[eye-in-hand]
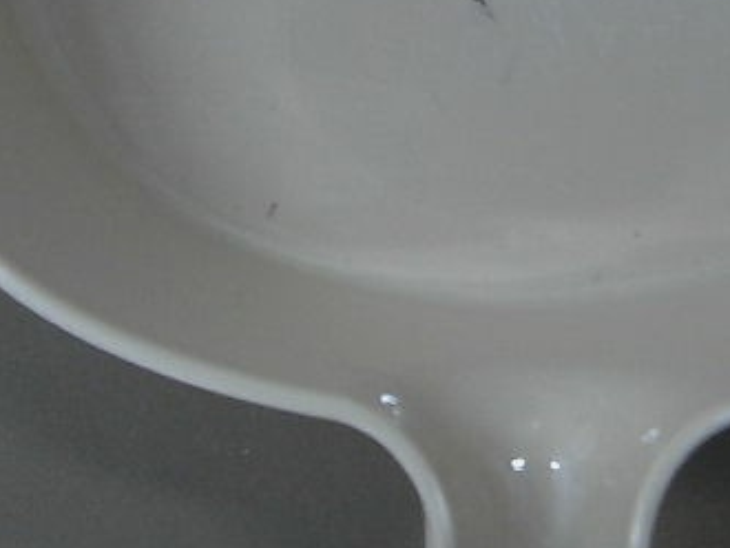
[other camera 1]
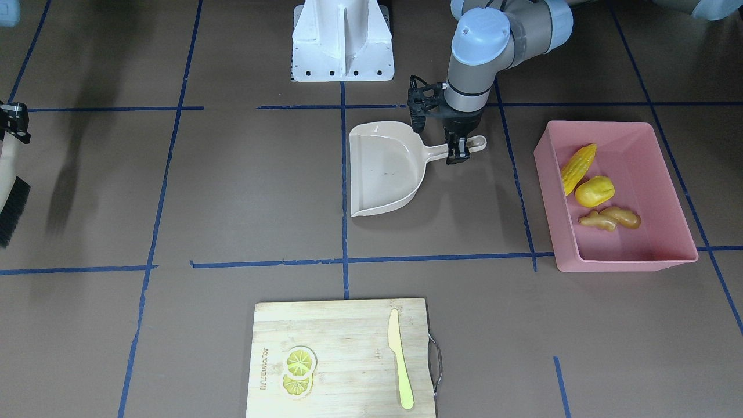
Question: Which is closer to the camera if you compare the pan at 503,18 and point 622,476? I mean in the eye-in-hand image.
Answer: point 622,476

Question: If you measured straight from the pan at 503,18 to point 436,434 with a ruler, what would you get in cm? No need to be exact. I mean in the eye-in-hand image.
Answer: around 8 centimetres

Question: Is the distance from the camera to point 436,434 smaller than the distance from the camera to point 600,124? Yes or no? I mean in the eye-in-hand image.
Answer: yes

